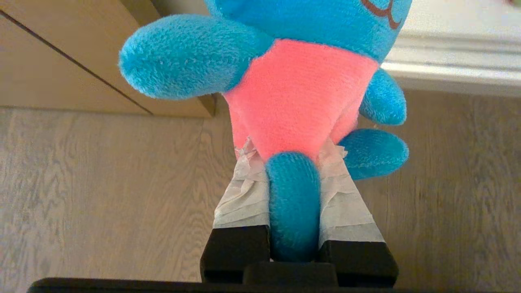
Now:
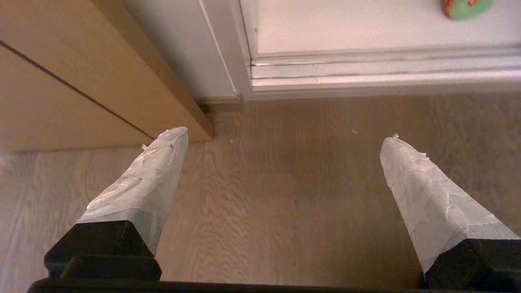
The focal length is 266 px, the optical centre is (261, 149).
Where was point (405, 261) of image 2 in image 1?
[413, 280]
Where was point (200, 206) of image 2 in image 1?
[190, 192]
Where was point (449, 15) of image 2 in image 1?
[513, 1]
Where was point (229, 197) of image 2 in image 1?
[224, 186]
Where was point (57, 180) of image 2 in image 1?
[34, 143]
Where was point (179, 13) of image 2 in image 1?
out of view
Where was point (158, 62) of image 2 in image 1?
[148, 14]
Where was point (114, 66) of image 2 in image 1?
[86, 12]
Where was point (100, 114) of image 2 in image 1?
[78, 73]
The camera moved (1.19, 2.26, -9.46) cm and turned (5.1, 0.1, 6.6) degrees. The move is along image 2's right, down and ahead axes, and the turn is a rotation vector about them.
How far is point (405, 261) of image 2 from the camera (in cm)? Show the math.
Match in image 1: (413, 280)
Lens distortion: small
With the camera's turn undone = (413, 280) rotated by (-5.1, -0.1, -6.6) degrees = (436, 291)
Disparity in x = 436 - 405 = 31 px
Pixels from centre = 436 - 261 = 175 px
Depth = (focal length * move right - pixels from centre * move ahead) / disparity = (266 * 1.19 - 175 * (-9.46)) / 31 = (316.54 - (-1655.5)) / 31 = 1972.04 / 31 = 63.6 cm
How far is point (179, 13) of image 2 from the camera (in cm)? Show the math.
Match in image 1: out of view, so can't triangulate
Estimated depth: about 44.5 cm
